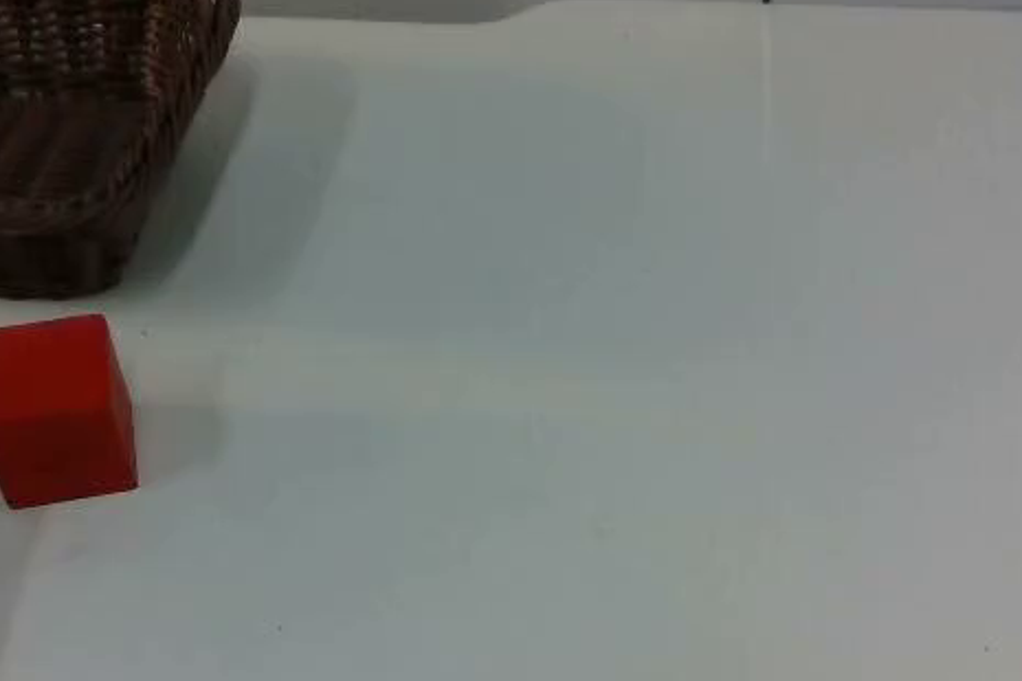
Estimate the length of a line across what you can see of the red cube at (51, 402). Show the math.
True span: about 6.6 cm
Opposite edges: (39, 323), (66, 501)
Span in the image = sqrt((66 - 39)^2 + (501 - 323)^2) = 180 px
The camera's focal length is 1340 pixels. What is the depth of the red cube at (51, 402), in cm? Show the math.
Depth = focal length * true span / span in the image = 1340 * 6.6 / 180 = 49.1 cm
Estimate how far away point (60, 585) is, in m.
0.48
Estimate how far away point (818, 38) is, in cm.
69.9
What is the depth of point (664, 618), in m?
0.46
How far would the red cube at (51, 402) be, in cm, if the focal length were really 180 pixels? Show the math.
Depth = focal length * true span / span in the image = 180 * 6.6 / 180 = 6.6 cm
